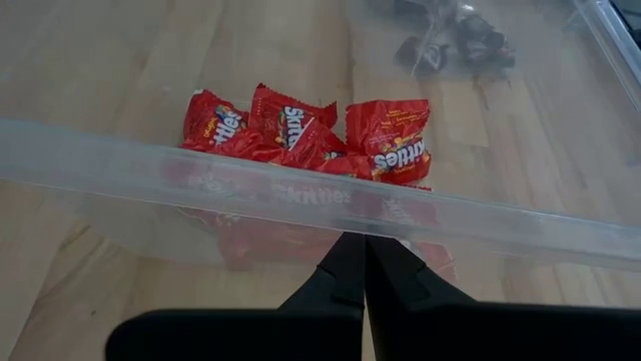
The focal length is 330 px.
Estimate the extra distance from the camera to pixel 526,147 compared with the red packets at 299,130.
7.6 centimetres
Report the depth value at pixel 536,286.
24.7 centimetres
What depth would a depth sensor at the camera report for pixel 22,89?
24.5 centimetres
